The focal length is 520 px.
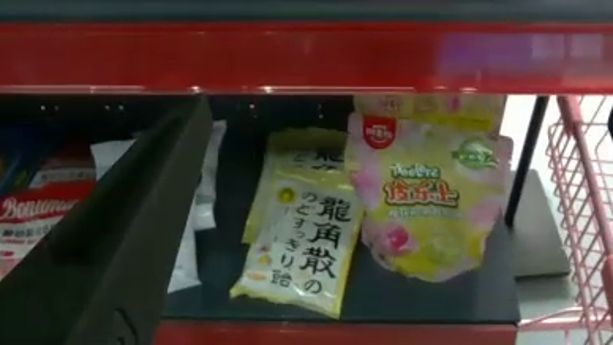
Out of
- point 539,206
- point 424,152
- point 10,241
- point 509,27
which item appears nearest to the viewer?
point 509,27

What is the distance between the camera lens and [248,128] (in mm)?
801

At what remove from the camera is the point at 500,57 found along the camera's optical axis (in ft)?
0.888

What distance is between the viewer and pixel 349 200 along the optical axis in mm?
684

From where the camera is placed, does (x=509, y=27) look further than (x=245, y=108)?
No

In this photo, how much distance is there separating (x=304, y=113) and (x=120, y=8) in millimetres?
486

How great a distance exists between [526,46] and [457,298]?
41.0 cm

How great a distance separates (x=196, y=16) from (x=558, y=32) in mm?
199

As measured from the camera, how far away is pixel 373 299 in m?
0.621

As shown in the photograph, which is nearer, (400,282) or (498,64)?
(498,64)

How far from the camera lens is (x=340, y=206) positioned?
2.226 feet

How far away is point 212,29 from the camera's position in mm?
286

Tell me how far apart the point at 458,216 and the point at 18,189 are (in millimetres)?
605

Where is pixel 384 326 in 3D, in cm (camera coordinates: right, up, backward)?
(9.2, -17.7, -60.5)

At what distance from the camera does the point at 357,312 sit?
0.614 meters

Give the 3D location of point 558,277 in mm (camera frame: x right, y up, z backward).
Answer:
(564, -236, -1117)

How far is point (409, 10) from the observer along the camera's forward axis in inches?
10.65

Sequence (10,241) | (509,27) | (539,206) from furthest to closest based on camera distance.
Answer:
(539,206) → (10,241) → (509,27)

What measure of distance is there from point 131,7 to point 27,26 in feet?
0.197

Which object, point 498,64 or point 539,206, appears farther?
point 539,206

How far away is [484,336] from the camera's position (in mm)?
592

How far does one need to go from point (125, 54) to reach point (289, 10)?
9.7cm

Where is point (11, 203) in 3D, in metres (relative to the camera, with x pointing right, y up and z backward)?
(-0.383, -0.038, -0.729)
